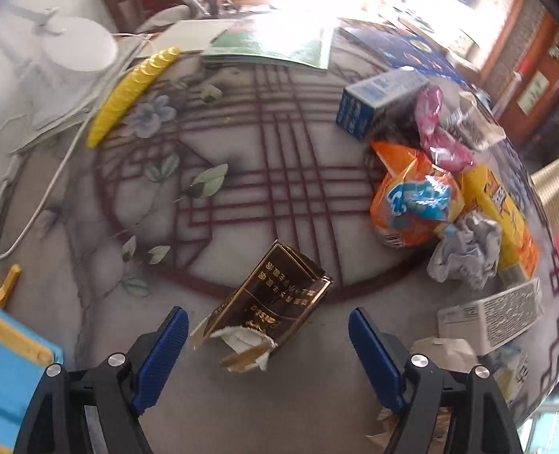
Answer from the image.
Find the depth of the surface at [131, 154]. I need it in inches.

roughly 8.4 in

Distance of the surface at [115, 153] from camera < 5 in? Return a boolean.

false

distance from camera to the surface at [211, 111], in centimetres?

roughly 24.1 cm

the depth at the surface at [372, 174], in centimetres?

roughly 21.2 cm

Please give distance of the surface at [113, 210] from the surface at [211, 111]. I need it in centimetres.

roughly 14.6 cm

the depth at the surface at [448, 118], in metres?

roughly 0.226 m

